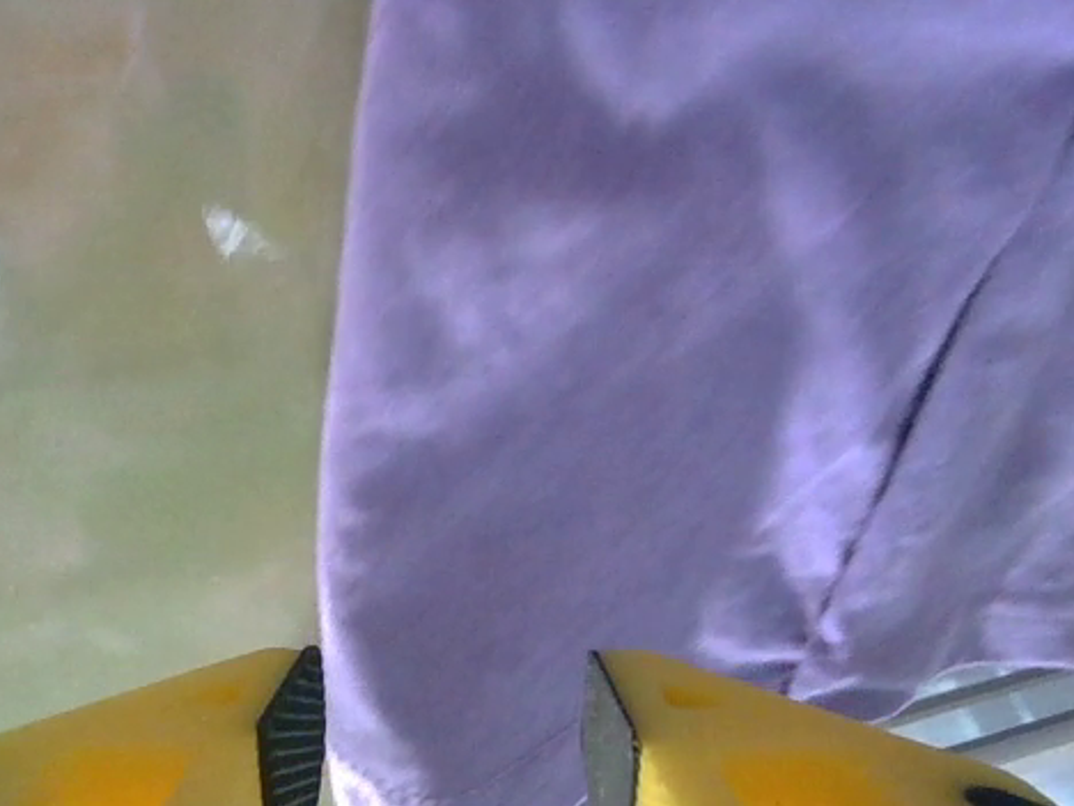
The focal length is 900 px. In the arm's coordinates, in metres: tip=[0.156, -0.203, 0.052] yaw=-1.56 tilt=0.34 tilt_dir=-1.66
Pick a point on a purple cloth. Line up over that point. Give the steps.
Purple cloth: pixel (753, 350)
Where the gripper would land: (361, 432)
Offset right in the picture ≈ 0.063 m
Offset up in the picture ≈ 0.001 m
Picture right, in the arm's axes = (cos(yaw), sin(yaw)) = (cos(-1.56), sin(-1.56)) = (0.011, -1.000)
Picture up, in the arm's axes = (-sin(yaw), cos(yaw)) = (1.000, 0.011)
Move = offset right * picture right + offset up * picture up = 0.063 * (0.011, -1.000) + 0.001 * (1.000, 0.011) = (0.002, -0.063) m
Goal = tip + move = (0.156, -0.203) + (0.002, -0.063) = (0.158, -0.266) m
Length of the move = sqrt(0.002^2 + (-0.063)^2) = 0.063 m
Lined up already (within 0.02 m)? 0.063 >= 0.02, so no
